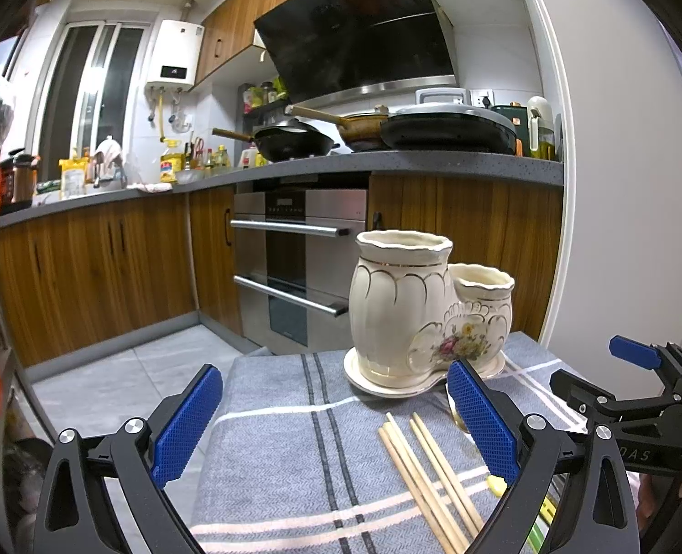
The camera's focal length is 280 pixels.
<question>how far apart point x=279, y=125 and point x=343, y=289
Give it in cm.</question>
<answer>78</answer>
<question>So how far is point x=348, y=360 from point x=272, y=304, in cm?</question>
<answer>73</answer>
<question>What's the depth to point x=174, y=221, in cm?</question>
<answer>124</answer>
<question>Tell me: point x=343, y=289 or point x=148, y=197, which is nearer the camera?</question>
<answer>point x=343, y=289</answer>
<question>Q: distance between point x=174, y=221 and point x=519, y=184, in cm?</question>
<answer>143</answer>
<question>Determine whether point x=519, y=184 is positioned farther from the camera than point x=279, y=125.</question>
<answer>no</answer>
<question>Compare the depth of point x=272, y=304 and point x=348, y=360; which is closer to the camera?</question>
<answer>point x=348, y=360</answer>
